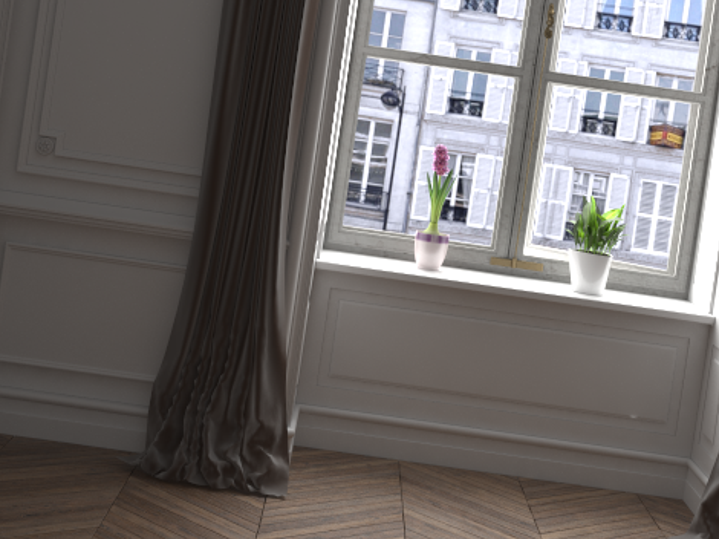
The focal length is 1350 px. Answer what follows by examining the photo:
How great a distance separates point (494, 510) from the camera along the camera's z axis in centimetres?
464

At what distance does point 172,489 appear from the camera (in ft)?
14.4

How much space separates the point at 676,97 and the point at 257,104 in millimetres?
1741

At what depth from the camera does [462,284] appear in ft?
16.3

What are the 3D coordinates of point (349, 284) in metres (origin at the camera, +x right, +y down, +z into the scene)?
(-0.04, 0.05, 5.03)

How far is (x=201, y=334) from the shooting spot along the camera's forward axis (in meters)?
4.58

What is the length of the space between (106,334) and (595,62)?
4.32 meters

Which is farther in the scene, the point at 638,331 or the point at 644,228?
the point at 644,228

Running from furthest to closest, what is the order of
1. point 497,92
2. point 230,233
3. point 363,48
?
point 497,92 → point 363,48 → point 230,233

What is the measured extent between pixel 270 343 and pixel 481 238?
12.5 feet

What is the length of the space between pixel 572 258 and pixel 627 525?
100 cm

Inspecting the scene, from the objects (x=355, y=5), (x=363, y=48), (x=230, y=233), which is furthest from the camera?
(x=363, y=48)

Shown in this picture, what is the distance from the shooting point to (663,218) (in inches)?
319

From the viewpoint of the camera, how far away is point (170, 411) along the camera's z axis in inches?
179

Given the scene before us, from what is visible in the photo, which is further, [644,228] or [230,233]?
[644,228]

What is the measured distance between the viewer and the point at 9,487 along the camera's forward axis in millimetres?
4178

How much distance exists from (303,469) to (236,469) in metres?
0.39

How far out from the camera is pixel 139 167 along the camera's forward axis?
15.1ft

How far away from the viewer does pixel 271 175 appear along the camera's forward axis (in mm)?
4503

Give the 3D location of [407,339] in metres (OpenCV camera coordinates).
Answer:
(0.18, 0.25, 5.05)

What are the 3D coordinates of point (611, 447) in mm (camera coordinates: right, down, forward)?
(930, 652, 5090)

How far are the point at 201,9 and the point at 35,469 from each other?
1.59 meters

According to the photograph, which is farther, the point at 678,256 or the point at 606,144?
the point at 606,144
